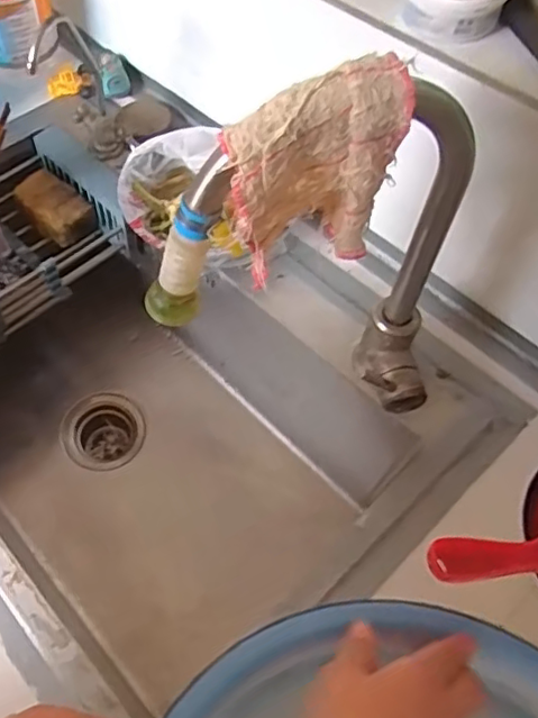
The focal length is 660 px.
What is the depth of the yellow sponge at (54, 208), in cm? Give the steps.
Endpoints: (28, 175), (81, 239)
Actual span: about 11.2 cm
Span in the image = sqrt((81 - 28)^2 + (239 - 175)^2) = 83 px
Depth = focal length * actual span / span in the image = 660 * 11.2 / 83 = 89.1 cm
